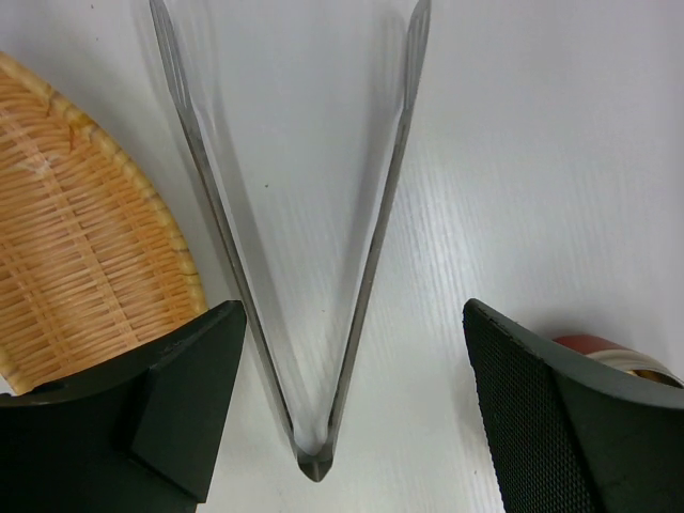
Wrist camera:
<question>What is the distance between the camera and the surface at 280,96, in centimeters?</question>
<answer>22.7</answer>
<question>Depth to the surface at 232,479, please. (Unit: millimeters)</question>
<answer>258</answer>
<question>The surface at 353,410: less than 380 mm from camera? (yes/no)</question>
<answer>Yes.</answer>
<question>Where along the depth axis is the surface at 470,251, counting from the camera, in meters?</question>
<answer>0.258</answer>
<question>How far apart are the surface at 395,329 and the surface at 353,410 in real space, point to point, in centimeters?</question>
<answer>5.9</answer>
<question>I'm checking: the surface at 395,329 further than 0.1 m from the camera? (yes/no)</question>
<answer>Yes.</answer>
